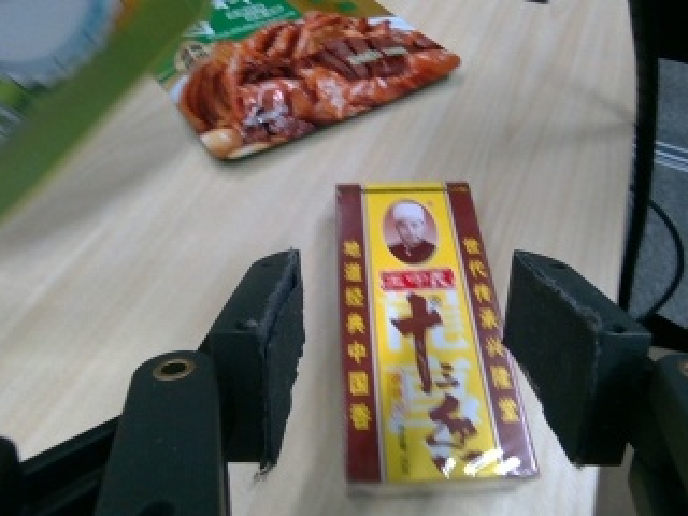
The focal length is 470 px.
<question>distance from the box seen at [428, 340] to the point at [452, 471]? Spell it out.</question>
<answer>four centimetres</answer>
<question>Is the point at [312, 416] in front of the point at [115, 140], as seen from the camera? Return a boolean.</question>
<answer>true</answer>
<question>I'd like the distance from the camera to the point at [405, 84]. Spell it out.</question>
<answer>twenty-seven centimetres</answer>
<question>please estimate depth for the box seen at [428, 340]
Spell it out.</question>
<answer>sixteen centimetres</answer>
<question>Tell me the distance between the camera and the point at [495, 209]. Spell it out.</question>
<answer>twenty-two centimetres</answer>
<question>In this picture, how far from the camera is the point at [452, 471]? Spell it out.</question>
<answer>fourteen centimetres</answer>
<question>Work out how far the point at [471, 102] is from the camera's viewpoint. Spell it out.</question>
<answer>twenty-seven centimetres</answer>
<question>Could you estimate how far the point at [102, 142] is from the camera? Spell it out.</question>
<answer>twenty-five centimetres</answer>
